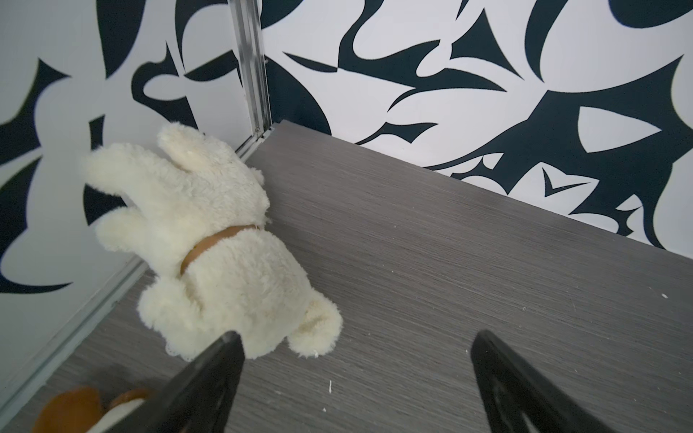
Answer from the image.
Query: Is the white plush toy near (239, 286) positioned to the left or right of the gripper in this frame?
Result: Hmm, left.
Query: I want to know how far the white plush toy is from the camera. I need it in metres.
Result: 0.197 metres, roughly.
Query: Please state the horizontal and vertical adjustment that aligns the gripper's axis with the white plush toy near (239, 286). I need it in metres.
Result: Move the gripper 0.091 metres to the left and 0.053 metres down.
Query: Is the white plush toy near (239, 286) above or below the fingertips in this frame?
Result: The white plush toy near (239, 286) appears above the fingertips in the frame.
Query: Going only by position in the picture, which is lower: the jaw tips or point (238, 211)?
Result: The jaw tips are lower in the picture.
